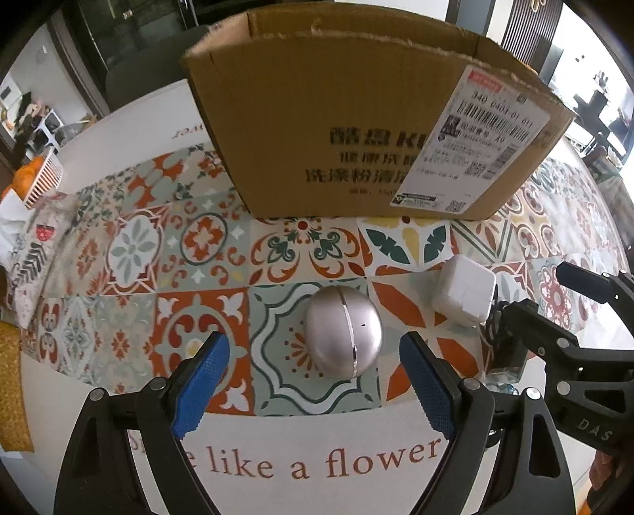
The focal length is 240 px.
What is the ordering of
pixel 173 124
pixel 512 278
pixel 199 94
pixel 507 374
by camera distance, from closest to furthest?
pixel 199 94 < pixel 507 374 < pixel 512 278 < pixel 173 124

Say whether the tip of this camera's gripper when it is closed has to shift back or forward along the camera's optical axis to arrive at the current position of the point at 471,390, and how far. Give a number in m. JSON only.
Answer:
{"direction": "back", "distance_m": 0.067}

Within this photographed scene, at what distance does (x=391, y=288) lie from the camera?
18.6 cm

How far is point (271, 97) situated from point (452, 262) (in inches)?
6.44

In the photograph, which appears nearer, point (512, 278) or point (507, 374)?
point (507, 374)

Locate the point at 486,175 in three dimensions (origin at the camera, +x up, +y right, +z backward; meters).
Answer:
(0.070, 0.128, -0.138)

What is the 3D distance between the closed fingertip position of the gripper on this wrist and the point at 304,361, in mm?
52

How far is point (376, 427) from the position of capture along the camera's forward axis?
149mm

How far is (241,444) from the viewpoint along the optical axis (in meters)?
0.15

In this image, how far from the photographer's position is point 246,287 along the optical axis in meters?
0.19

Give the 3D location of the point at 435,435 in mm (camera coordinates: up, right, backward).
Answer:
(-132, 96, -142)

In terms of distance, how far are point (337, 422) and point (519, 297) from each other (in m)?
0.21

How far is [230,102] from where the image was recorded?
0.300 feet

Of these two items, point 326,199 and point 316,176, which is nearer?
point 316,176

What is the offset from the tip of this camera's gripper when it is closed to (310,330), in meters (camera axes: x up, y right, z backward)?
(-0.004, -0.003, -0.023)

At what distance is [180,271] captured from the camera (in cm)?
19.9

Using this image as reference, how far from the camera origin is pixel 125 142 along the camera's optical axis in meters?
0.29

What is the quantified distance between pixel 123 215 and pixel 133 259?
0.07 meters

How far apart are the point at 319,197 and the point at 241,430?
0.19 metres

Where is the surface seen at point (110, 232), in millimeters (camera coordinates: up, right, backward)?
(45, -252, -221)

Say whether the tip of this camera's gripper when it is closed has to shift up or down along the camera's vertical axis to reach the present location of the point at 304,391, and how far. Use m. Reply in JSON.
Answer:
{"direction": "down", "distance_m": 0.054}

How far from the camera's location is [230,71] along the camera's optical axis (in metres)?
0.07

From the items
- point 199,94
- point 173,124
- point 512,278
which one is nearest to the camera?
point 199,94

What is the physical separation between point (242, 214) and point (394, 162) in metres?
0.14

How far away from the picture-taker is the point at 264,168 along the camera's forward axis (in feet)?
0.47

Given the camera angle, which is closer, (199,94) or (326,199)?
(199,94)

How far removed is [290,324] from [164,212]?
183 millimetres
